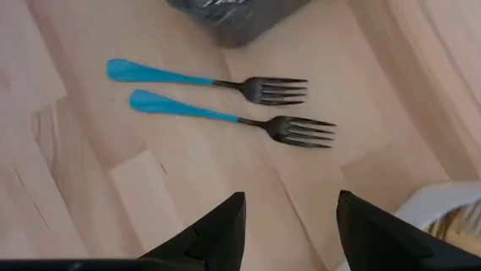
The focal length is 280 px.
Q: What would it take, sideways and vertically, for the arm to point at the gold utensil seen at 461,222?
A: 12.5 cm to the right, 5.7 cm down
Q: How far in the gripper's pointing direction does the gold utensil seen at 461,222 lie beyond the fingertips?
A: roughly 6.8 cm
